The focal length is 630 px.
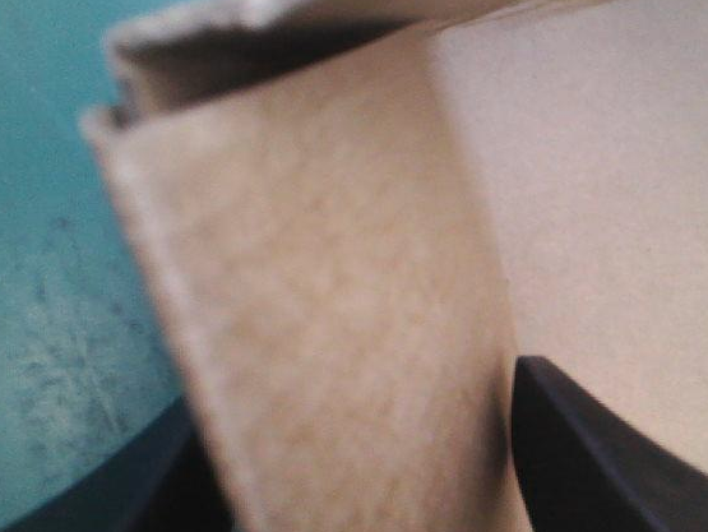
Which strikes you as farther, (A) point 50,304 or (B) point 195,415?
(A) point 50,304

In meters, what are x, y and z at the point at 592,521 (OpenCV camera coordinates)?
(0.031, 0.033, 0.083)

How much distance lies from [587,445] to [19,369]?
6.66 inches

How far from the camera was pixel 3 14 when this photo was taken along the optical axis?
0.572 feet

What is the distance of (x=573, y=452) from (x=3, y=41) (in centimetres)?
17.7

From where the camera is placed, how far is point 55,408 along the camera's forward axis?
0.641 feet

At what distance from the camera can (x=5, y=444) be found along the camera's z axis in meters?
0.198

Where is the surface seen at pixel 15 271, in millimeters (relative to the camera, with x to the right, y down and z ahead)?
(-98, 1, 187)

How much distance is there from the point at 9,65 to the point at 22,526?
146 mm

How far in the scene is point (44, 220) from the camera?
0.605ft

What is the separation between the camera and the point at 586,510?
0.085 m

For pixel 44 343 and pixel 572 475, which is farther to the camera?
pixel 44 343

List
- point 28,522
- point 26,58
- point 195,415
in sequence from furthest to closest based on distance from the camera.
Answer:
1. point 26,58
2. point 195,415
3. point 28,522

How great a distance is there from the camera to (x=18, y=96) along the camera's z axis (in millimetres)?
178

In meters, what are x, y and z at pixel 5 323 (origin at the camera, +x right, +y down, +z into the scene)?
(-0.102, 0.017, 0.190)

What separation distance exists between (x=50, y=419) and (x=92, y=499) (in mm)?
134

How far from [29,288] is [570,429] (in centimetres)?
16.0

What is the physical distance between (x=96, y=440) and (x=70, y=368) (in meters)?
0.024

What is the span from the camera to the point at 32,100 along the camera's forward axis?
17.8 centimetres

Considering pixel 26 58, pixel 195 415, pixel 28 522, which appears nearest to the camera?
pixel 28 522

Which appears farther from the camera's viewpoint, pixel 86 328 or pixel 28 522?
pixel 86 328

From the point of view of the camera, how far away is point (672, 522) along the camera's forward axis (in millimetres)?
67

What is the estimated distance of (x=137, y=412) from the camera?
0.643 feet
